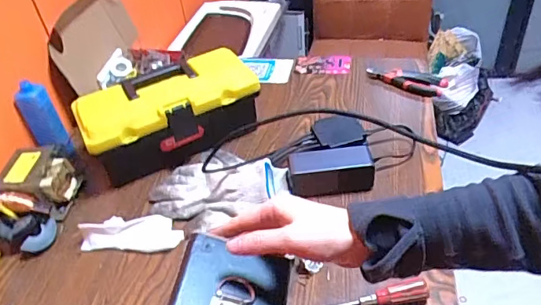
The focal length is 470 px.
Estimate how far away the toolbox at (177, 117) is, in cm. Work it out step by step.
Opposite edges: (84, 146), (259, 83)
Real size across the view ~ 31.7 cm
Size in the image = sqrt((259 - 84)**2 + (146 - 83)**2) = 186 px
Distance from the camera = focal length * real size / size in the image = 470 * 31.7 / 186 = 80.1 cm
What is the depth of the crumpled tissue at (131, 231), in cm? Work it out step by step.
Opposite edges: (83, 236), (184, 232)
Real size across the view ~ 14.6 cm
Size in the image = sqrt((184 - 83)**2 + (236 - 232)**2) = 101 px
Distance from the camera = focal length * real size / size in the image = 470 * 14.6 / 101 = 67.9 cm
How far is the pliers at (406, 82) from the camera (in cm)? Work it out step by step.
Opposite edges: (366, 69), (442, 91)
Real size across the view ~ 15.4 cm
Size in the image = sqrt((442 - 366)**2 + (91 - 69)**2) = 79 px
Distance from the camera = focal length * real size / size in the image = 470 * 15.4 / 79 = 91.6 cm
